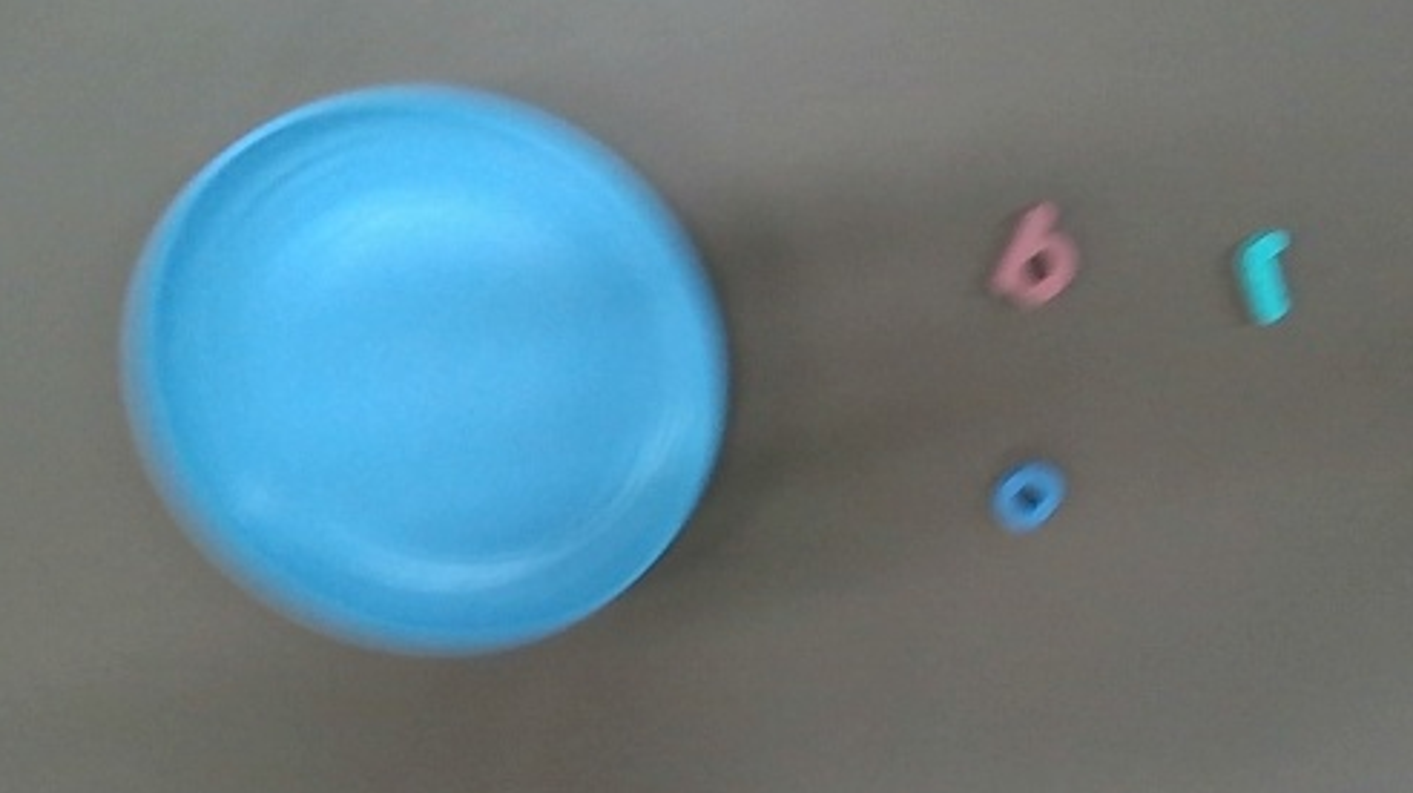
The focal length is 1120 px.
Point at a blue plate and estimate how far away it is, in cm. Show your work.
Location: (429, 354)
Edge pixels: (127, 369), (725, 369)
Span in the image = 725 − 127 = 598 px
True span ≈ 20.1 cm
Depth = focal length × true span ÷ span in the image = 1120 × 20.1 ÷ 598 = 37.6 cm
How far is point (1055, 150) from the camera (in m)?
0.39
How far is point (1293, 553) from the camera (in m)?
0.46
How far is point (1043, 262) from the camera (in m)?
0.41
